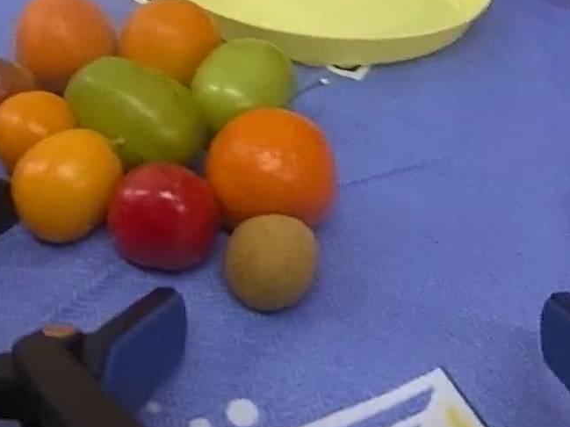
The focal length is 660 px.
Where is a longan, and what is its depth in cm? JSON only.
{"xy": [271, 262], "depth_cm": 16.7}
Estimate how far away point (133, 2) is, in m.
0.313
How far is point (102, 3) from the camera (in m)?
0.305
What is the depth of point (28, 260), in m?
0.172
